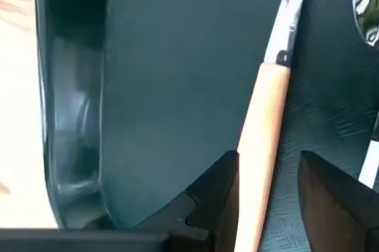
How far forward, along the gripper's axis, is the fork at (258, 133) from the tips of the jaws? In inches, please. Only counting the approach direction, the fork at (258, 133) is forward of the fingertip plane by 0.4 in.
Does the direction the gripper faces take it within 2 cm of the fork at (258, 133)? yes
